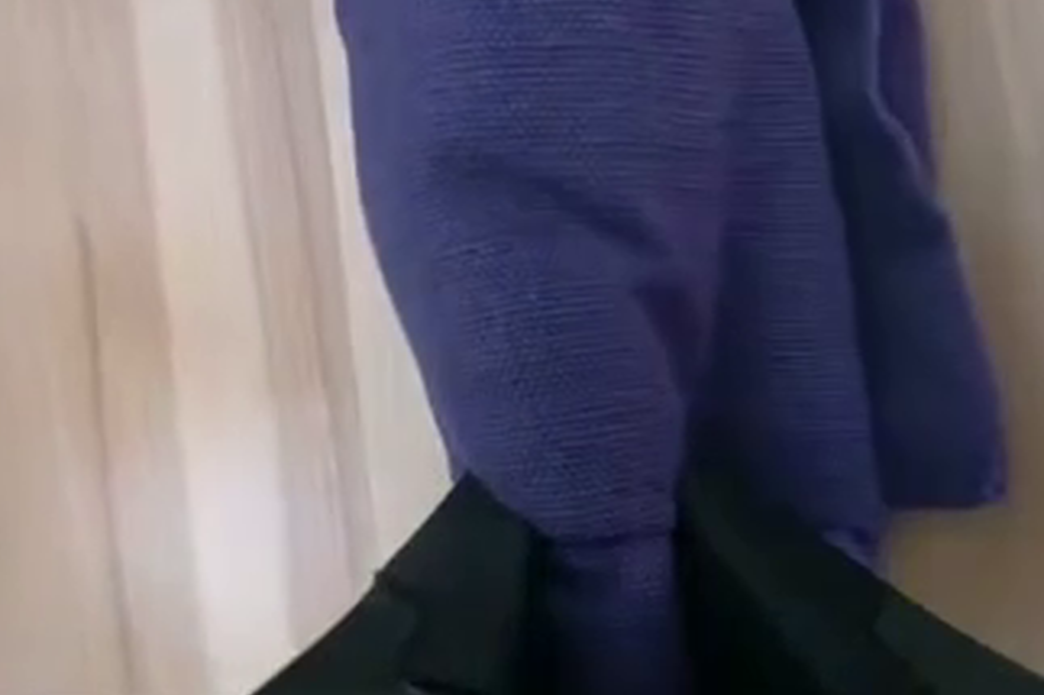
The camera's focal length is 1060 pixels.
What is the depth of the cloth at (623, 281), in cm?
10.0
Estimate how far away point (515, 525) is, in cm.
8.7
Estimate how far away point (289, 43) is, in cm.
14.7
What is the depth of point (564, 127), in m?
0.099
